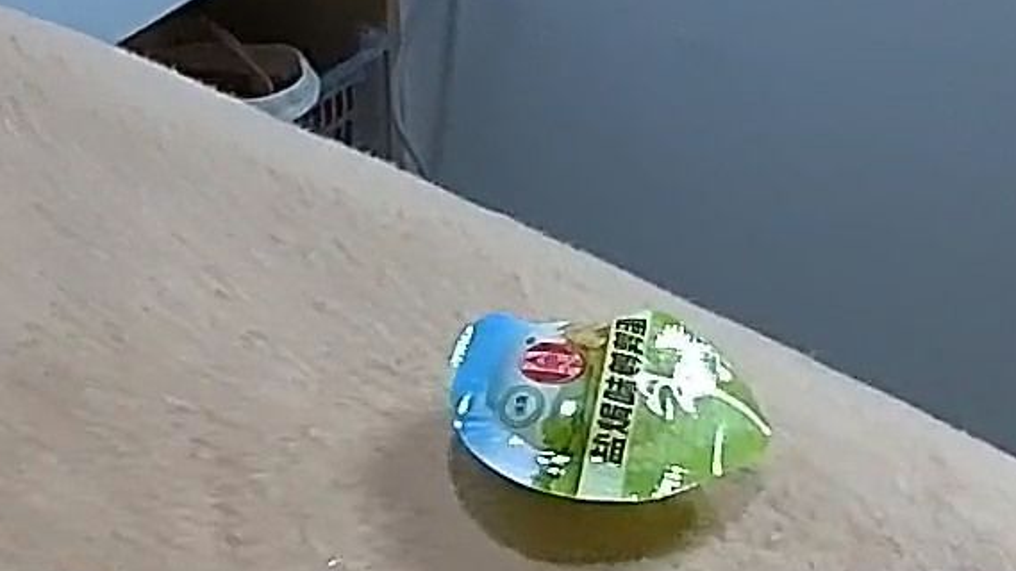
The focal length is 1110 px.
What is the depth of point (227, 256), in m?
0.223
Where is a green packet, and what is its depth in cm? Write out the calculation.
Position in the image: (622, 411)
Opposite edges: (452, 411), (755, 404)
Size in pixels = sqrt((755 - 452)**2 + (411 - 404)**2) = 303 px
Physical size ~ 5.1 cm
Distance = focal length * physical size / size in pixels = 1110 * 5.1 / 303 = 18.7 cm
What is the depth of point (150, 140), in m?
0.252
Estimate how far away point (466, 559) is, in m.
0.174
